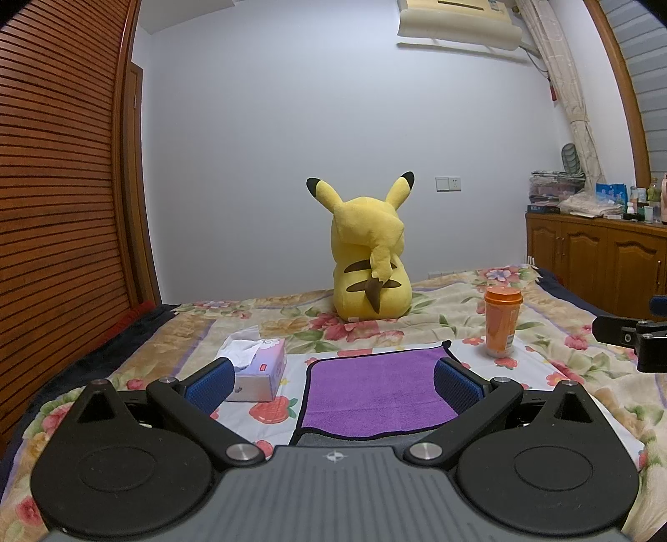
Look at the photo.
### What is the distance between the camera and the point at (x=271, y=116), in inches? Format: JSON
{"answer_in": 65.5}

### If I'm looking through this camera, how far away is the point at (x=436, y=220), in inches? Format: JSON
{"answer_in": 72.8}

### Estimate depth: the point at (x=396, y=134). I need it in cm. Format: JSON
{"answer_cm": 171.3}

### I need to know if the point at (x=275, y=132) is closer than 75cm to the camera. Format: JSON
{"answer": false}

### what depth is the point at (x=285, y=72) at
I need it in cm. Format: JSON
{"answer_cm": 159.1}

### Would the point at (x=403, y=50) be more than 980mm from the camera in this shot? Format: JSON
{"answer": true}

